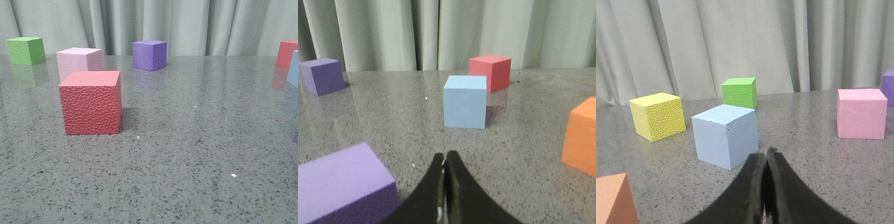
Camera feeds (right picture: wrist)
What's the yellow cube at (x=657, y=116)'s width?
Answer: Roughly 8.6 cm
How far away does the orange cube at (x=614, y=214) sit from the point where this was shot?
Answer: Roughly 17.1 cm
